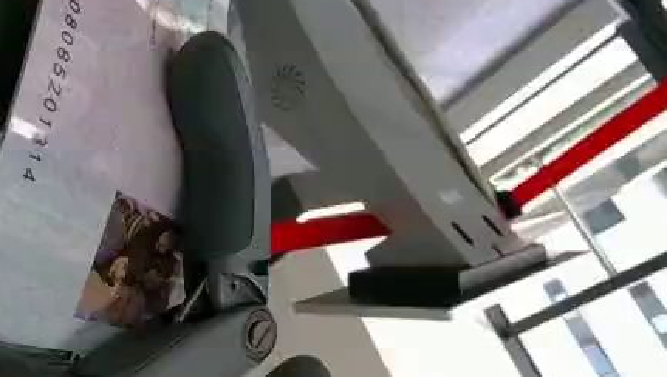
Query: Which is closer to the camera if you compare pixel (415, 232) and pixel (540, 334)?
Result: pixel (415, 232)
Query: I'd like the distance from the camera to pixel (311, 54). (Unit: feet)
Result: 4.2ft
Query: Quick check: how far is pixel (311, 54) from pixel (290, 99)? (Unit: feet)
Result: 0.3ft
